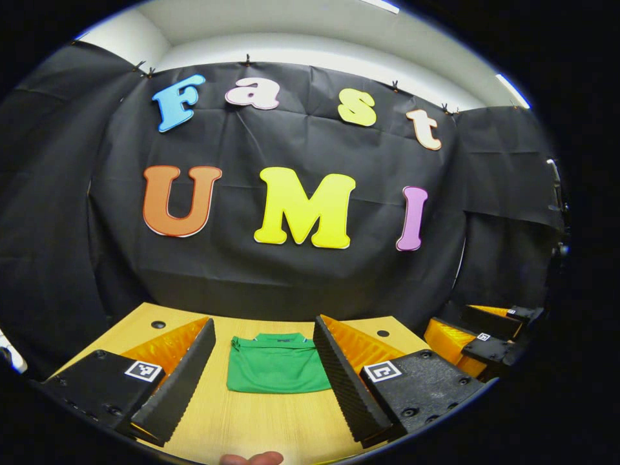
Question: distance camera the point at (253,154)
I need it in inches. Use a full sentence.
Answer: The depth at the point at (253,154) is 23.6 inches.

Question: In this picture, how far from the camera is the point at (212,228) (inches)? Use a full sentence.
Answer: The distance between the lens and the point at (212,228) is 23.5 inches.

Question: Range to the point at (330,151) (inches)? Use a full sentence.
Answer: The point at (330,151) lies at roughly 25.7 inches from the camera.

Question: From this vantage point, how far off is the point at (167,145) (inches)? Use a full sentence.
Answer: Looking through the camera, the point at (167,145) is about 21.1 inches away.

